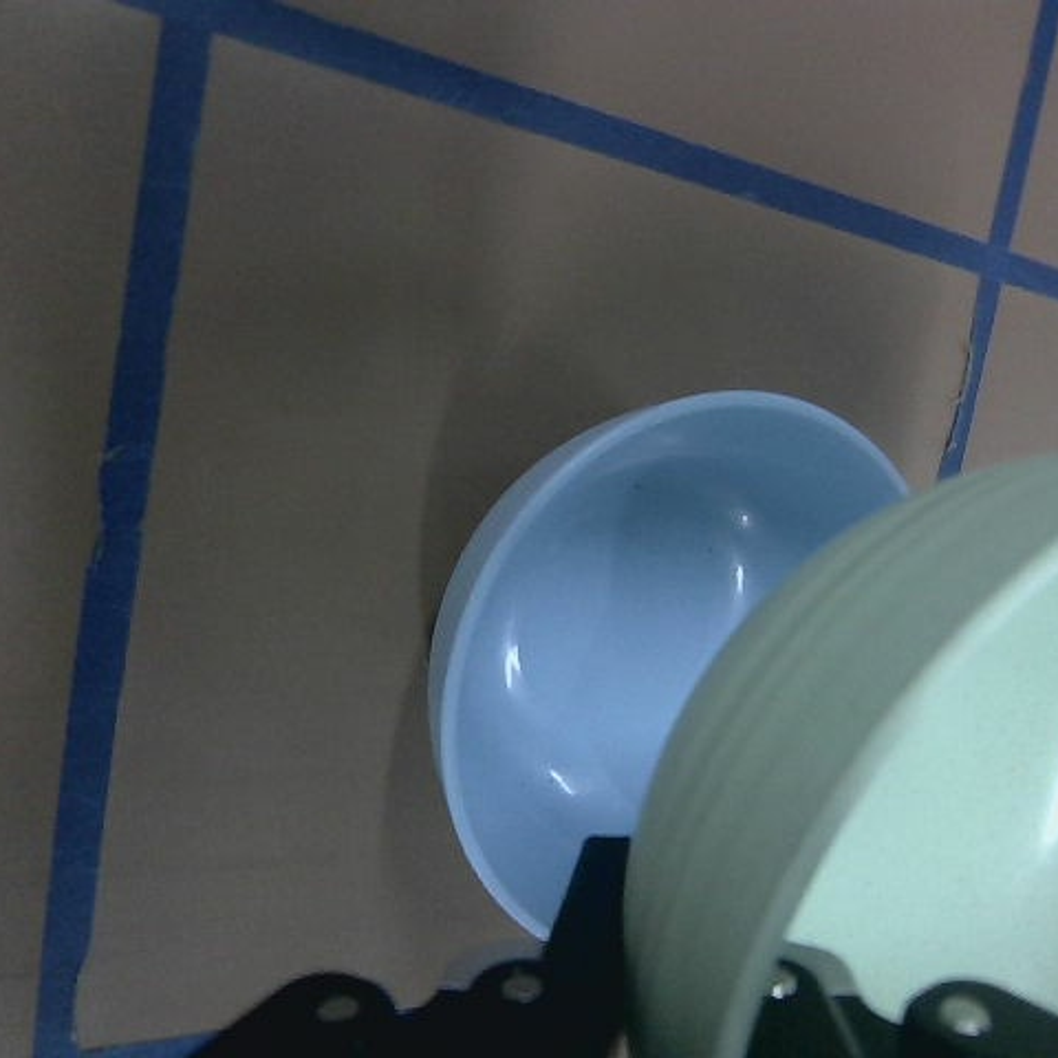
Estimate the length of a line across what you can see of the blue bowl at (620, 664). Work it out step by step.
Real size ≈ 11.8 cm
Edge pixels: (449, 809), (783, 396)
Size in pixels = √((783 - 449)² + (809 - 396)²) = 531 px
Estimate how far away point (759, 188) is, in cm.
27.9
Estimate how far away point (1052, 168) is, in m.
0.326
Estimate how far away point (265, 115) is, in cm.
22.1
